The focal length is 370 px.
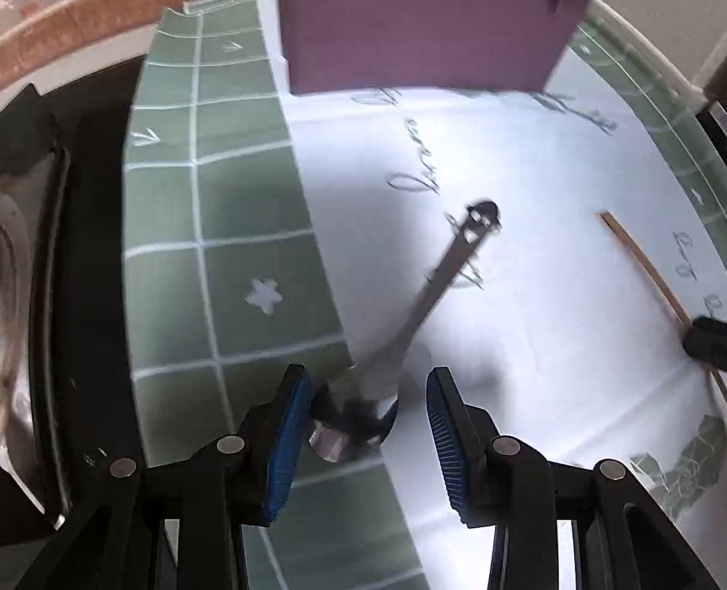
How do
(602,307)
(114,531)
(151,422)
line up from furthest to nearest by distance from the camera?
1. (602,307)
2. (151,422)
3. (114,531)

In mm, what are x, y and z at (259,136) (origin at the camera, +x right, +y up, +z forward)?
(-52, 79, 168)

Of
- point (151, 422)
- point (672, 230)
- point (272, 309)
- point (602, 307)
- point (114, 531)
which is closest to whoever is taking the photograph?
point (114, 531)

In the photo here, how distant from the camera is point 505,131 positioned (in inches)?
7.58

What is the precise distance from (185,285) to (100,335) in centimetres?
4.3

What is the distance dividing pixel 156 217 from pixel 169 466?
0.106 meters

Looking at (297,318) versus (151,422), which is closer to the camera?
(151,422)

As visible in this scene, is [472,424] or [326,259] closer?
[472,424]

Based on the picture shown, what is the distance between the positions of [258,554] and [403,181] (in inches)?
6.64

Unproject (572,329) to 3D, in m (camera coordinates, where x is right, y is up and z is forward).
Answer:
(0.096, -0.017, 0.150)

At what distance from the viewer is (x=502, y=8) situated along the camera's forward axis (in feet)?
0.468

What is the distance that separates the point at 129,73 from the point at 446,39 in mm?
206

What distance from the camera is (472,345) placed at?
5.62 inches

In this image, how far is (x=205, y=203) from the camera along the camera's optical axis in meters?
0.146

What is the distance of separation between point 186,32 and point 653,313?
36.6cm

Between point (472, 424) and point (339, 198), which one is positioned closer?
point (472, 424)

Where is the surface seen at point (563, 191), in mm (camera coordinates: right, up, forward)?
(114, 58, 181)

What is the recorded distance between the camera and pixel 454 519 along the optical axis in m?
0.115

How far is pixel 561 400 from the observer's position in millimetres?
137

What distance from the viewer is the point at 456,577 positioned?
0.105 m

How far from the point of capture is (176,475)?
0.234 ft

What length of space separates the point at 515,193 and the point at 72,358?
0.728ft

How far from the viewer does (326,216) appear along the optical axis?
156 mm
